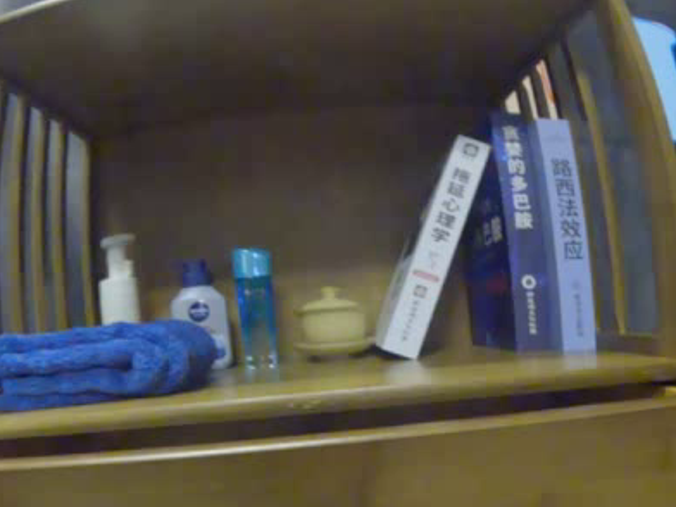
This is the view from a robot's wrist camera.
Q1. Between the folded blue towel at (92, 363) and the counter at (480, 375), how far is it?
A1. About 27.3 centimeters.

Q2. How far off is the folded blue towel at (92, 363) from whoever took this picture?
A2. About 37.7 centimeters.

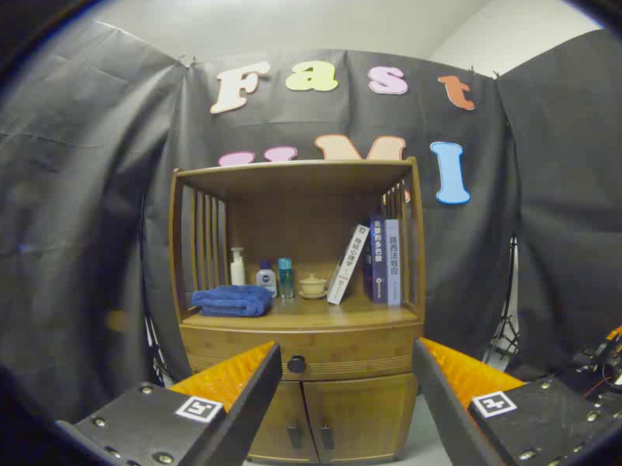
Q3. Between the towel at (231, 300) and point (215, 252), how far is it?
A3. About 24.8 centimeters.

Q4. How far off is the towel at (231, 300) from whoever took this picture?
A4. About 56.7 centimeters.

